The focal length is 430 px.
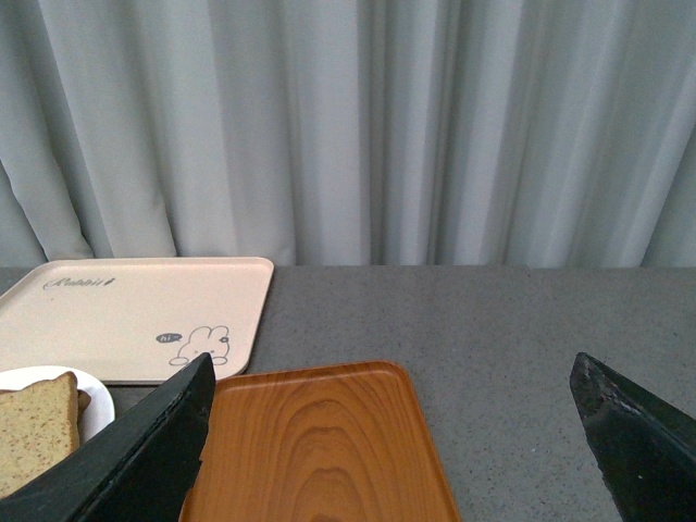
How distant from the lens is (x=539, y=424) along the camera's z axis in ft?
1.407

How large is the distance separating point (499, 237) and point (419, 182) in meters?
0.173

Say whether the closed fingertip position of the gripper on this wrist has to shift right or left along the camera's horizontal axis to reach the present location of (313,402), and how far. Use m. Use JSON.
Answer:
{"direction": "left", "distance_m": 0.044}

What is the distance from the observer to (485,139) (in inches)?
24.33

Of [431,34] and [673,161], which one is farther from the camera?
[673,161]

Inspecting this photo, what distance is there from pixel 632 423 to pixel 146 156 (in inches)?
26.27

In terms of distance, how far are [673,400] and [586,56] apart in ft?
1.418

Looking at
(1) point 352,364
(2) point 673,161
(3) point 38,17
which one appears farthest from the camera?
(2) point 673,161

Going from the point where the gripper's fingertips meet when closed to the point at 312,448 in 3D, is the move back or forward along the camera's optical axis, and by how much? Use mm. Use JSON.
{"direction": "forward", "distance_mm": 308}

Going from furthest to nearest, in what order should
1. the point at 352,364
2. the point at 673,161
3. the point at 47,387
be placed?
the point at 673,161
the point at 352,364
the point at 47,387

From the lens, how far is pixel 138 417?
0.248 ft

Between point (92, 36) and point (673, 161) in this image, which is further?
point (673, 161)

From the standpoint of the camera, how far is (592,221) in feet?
2.286

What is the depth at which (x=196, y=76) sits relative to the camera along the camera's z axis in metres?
0.553

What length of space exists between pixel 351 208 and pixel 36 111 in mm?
451

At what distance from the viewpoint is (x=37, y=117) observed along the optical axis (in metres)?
0.583

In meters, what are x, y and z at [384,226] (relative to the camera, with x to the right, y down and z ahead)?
(0.058, -0.064, 0.706)

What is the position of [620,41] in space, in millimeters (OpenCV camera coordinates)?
(344, -284, 543)

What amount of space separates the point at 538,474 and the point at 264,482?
243 mm

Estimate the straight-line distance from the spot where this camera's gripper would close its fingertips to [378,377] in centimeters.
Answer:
39.8

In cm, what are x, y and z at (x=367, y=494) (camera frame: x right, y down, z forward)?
(1.6, 19.5, 36.8)

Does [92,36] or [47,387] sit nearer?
[47,387]

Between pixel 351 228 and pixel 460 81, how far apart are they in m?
0.263

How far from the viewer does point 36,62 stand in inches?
22.24

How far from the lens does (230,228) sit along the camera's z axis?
26.64 inches

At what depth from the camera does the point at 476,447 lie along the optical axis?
408 millimetres

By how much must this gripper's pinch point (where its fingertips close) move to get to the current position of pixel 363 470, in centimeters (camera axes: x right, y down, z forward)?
(0.6, 16.0, 28.6)
